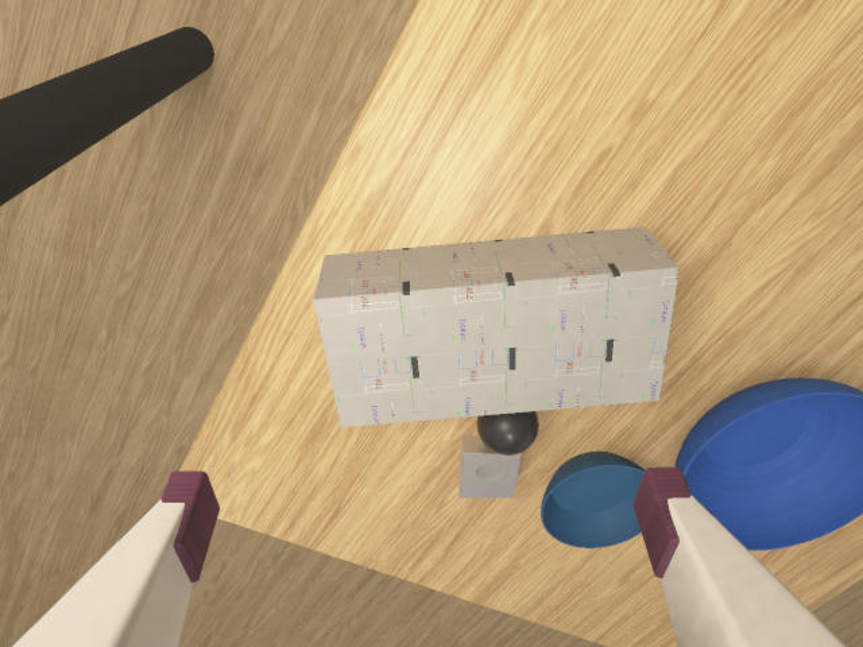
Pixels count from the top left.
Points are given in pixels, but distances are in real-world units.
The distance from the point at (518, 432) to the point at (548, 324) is 0.13 m.
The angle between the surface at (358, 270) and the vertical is 0 degrees.
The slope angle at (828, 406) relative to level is 39 degrees.
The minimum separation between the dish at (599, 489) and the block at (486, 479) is 0.03 m.
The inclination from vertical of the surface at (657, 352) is 90 degrees.
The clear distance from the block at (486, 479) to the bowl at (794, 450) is 0.14 m.
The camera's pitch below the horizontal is 58 degrees.
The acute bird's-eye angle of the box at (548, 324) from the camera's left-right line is 5 degrees.
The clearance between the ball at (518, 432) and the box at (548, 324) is 0.02 m.
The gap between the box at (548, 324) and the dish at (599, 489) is 0.11 m.
